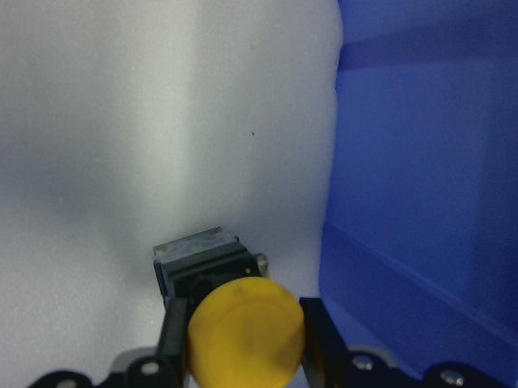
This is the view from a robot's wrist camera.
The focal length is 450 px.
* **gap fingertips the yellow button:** 29 mm.
